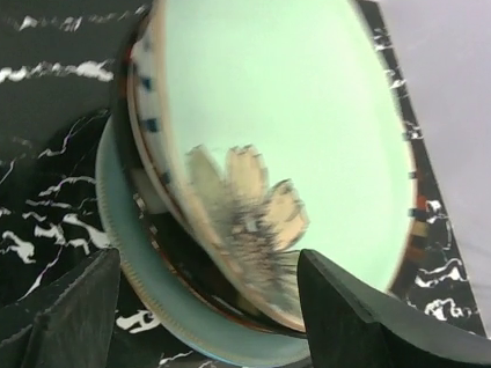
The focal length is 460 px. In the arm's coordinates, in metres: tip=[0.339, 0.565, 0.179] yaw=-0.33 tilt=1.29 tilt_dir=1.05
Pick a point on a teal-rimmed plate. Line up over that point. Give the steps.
Teal-rimmed plate: at (184, 323)
Where the gripper would land: (66, 311)
Offset right in the picture ~ 0.054 m
Offset up in the picture ~ -0.009 m
Picture right, in the arm's axes = (cos(yaw), sin(yaw)) = (cos(-0.33), sin(-0.33)) = (0.946, -0.324)
Picture up, in the arm's axes = (-sin(yaw), cos(yaw)) = (0.324, 0.946)
Move = offset right * picture right + offset up * picture up = 0.054 * (0.946, -0.324) + (-0.009) * (0.324, 0.946) = (0.048, -0.026) m
Target = tip + move = (0.339, 0.565) + (0.048, -0.026) = (0.387, 0.539) m
Length of the move = sqrt(0.048**2 + (-0.026)**2) = 0.055 m
Lined up before the move (within 0.02 m)? 0.055 >= 0.02, so no
